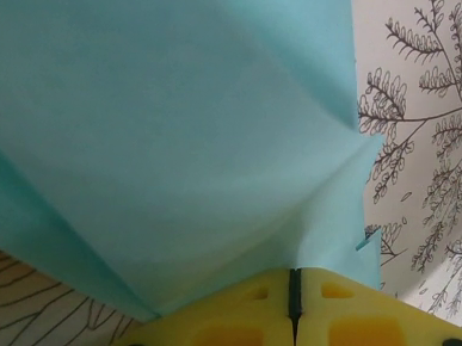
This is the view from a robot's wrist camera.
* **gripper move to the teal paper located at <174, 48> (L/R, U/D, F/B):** left by 0.02 metres, up by 0.05 metres and back by 0.01 metres
